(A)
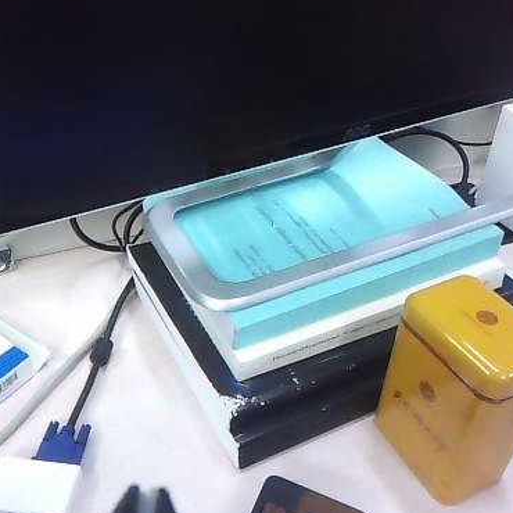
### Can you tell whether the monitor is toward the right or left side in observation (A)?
left

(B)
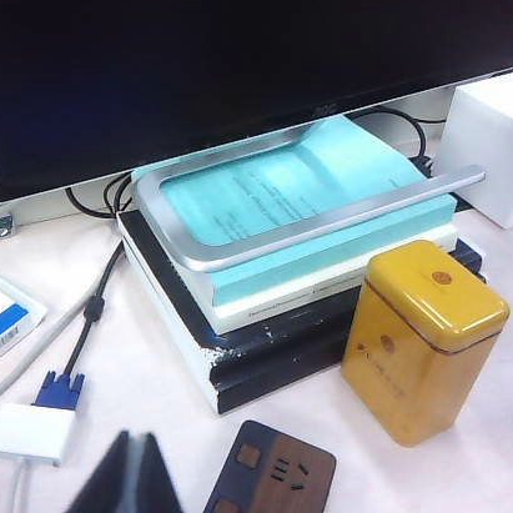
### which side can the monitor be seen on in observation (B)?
left

